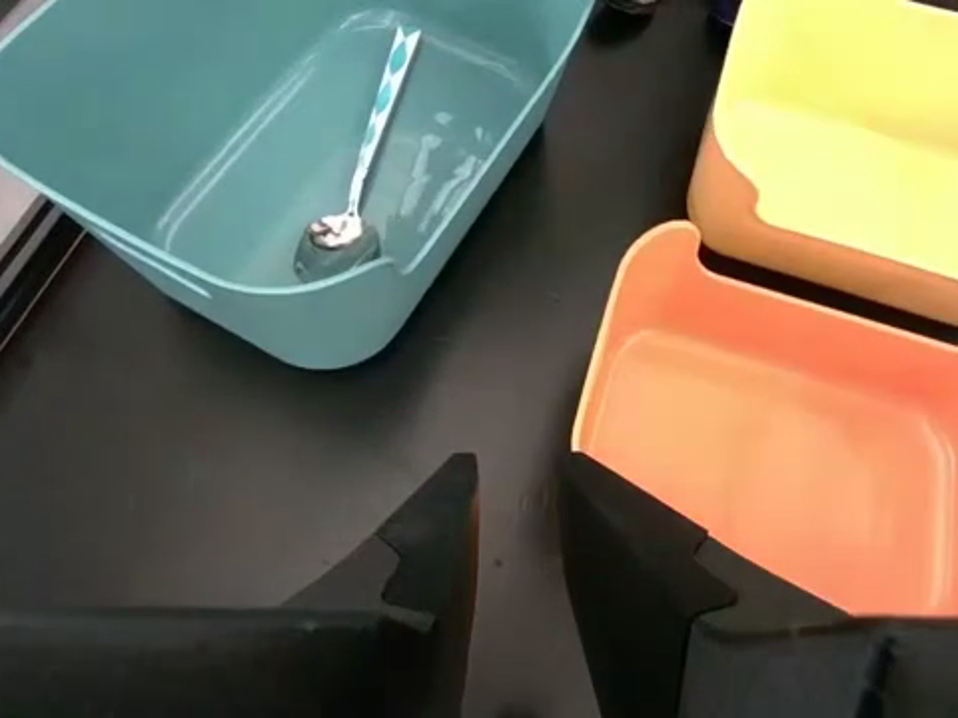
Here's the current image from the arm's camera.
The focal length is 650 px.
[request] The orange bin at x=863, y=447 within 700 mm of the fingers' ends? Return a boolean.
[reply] True
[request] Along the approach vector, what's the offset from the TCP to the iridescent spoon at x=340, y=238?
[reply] 250 mm.
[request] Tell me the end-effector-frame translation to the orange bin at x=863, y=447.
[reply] Right 192 mm, down 92 mm and forward 190 mm.
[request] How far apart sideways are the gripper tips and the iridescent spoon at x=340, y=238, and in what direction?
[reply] Left 72 mm.
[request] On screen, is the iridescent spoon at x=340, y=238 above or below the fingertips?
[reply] Above.
